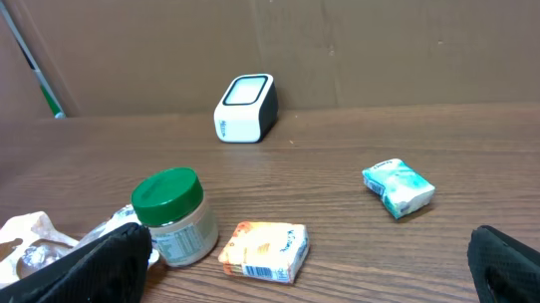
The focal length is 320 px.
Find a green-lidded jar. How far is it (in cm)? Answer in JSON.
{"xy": [169, 202], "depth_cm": 30.4}
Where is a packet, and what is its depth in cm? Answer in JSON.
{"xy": [404, 189], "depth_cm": 34.6}
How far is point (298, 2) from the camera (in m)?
0.592
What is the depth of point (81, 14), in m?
0.764
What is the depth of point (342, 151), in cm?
50.1
